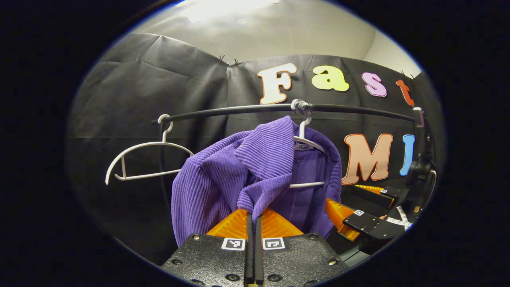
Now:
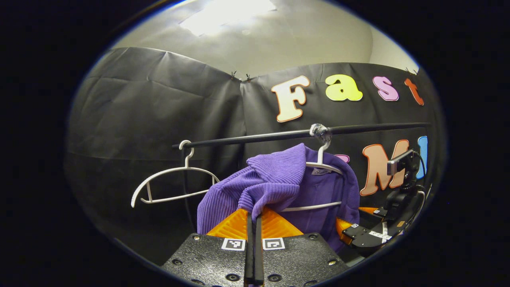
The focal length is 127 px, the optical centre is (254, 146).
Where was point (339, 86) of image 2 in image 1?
[326, 76]
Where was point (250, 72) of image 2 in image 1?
[239, 58]
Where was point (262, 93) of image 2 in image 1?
[248, 77]
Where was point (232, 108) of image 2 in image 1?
[216, 89]
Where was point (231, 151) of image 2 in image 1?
[212, 131]
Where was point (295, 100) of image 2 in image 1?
[280, 85]
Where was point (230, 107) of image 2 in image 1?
[214, 88]
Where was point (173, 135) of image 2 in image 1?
[154, 112]
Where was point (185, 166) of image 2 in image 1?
[162, 141]
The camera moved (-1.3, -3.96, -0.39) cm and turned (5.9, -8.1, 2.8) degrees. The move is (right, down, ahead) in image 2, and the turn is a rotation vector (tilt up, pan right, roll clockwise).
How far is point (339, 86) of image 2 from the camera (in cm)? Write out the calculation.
In image 1: (326, 76)
Lens distortion: too large to triangulate
Estimated depth ~ 54.3 cm
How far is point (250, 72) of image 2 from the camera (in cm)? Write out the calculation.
In image 1: (239, 58)
Lens distortion: too large to triangulate
Estimated depth ~ 98.6 cm
